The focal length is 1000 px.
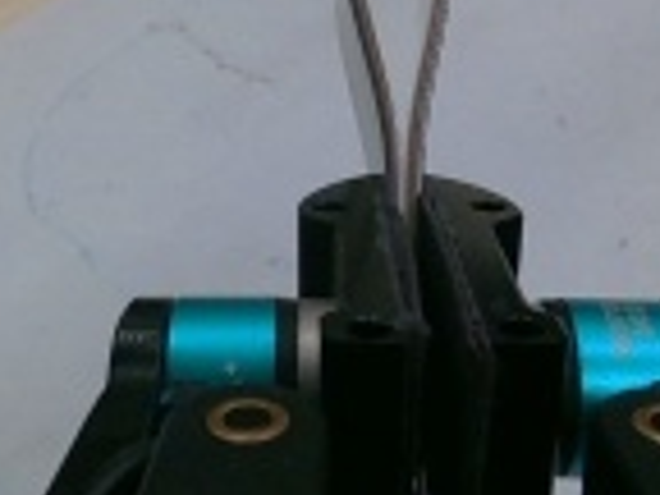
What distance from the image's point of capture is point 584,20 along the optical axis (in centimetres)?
31.6

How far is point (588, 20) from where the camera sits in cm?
31.6

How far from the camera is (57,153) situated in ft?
0.91

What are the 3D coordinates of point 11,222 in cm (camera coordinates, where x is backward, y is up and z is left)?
(-26.7, 0.7, 8.6)

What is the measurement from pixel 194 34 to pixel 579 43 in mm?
120

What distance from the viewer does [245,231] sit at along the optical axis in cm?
27.1

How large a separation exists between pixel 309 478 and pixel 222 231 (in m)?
0.21

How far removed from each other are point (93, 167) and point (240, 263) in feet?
0.17

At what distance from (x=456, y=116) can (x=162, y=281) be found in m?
0.10

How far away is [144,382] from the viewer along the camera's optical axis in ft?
0.28

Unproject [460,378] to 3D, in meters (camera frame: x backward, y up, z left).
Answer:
(-0.083, -0.011, -0.011)

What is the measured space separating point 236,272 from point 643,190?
0.391ft

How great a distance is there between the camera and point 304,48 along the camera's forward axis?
0.30 meters

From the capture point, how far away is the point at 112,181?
0.28 metres

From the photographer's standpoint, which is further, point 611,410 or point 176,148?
point 176,148

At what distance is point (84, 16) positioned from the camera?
0.996ft

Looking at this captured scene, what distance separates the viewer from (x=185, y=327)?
0.285 ft

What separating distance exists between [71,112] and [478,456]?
229 mm

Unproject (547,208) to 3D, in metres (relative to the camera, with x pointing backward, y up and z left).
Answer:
(-0.282, 0.011, -0.061)
